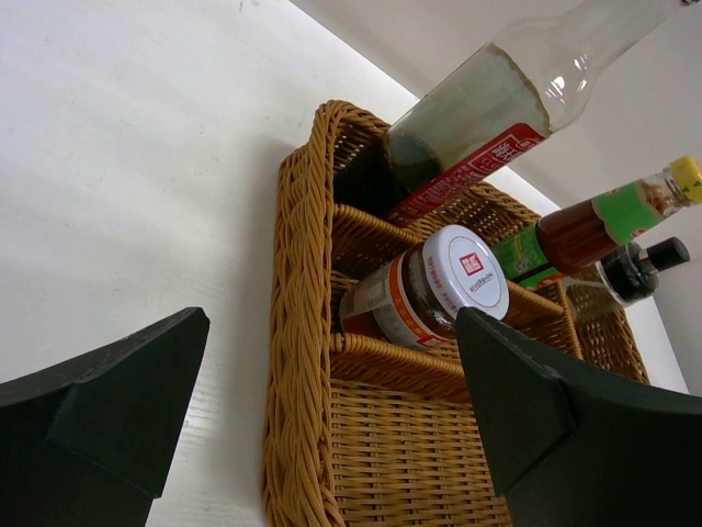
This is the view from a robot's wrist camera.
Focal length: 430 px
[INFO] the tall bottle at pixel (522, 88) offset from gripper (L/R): right 9.8 centimeters
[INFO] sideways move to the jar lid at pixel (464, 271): right 7.2 centimeters
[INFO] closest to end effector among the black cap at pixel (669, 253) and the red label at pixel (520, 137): the red label
